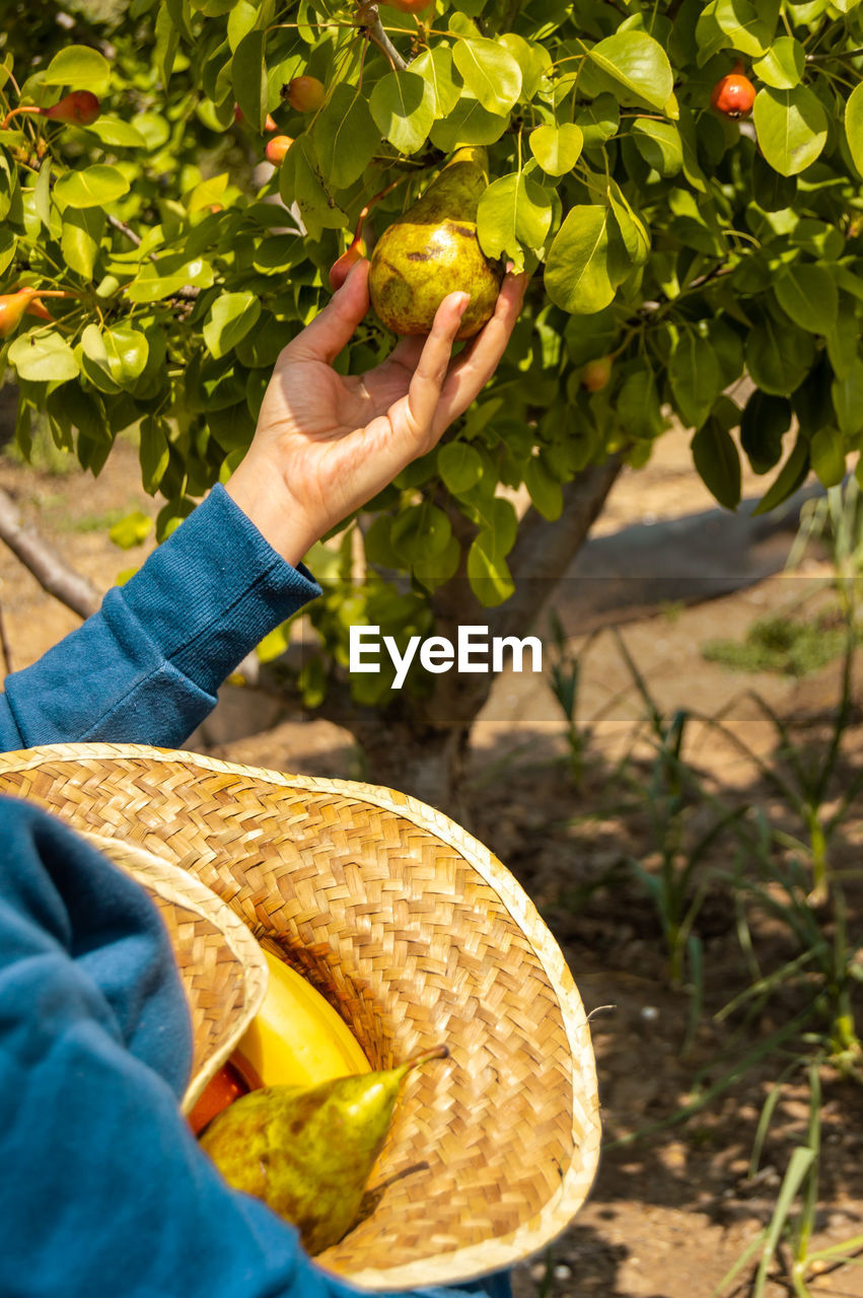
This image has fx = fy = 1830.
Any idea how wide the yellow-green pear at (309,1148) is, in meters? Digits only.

0.068

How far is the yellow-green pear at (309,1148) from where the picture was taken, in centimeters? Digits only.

79.5

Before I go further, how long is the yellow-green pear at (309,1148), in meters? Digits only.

0.110

